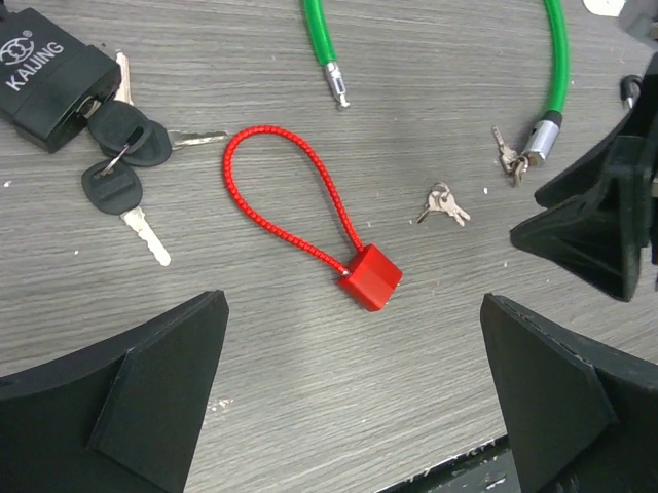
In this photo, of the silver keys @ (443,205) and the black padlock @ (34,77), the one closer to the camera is the black padlock.
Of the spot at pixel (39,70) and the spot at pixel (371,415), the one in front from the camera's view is the spot at pixel (39,70).
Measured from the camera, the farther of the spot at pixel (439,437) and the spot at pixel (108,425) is the spot at pixel (439,437).
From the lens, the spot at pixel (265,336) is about 271 mm away.
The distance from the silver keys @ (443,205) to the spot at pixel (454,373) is 125 mm.
